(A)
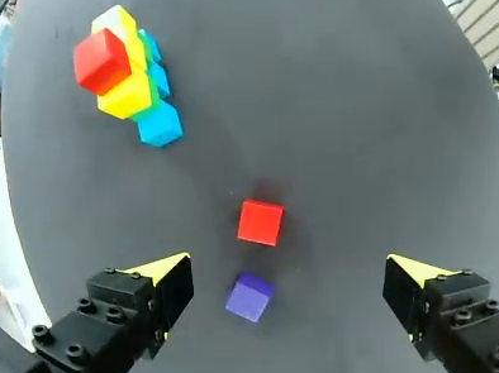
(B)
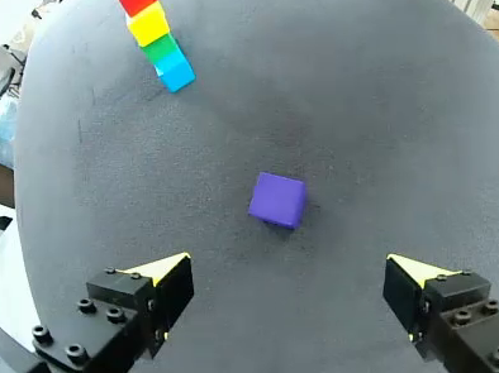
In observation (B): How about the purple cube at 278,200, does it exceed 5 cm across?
No.
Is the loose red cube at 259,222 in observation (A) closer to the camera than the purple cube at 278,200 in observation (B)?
No.
